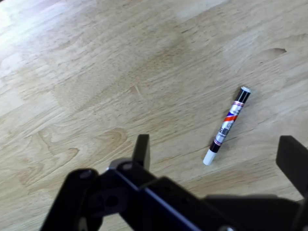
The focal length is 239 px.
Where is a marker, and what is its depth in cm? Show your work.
Location: (228, 125)
Opposite edges: (206, 165), (247, 88)
Apparent size = sqrt((247 - 206)^2 + (165 - 88)^2) = 87 px
Physical size ≈ 14.6 cm
Distance = focal length * physical size / apparent size = 239 * 14.6 / 87 = 40.1 cm
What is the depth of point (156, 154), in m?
0.421
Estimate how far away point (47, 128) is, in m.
0.412
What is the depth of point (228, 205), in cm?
9.2
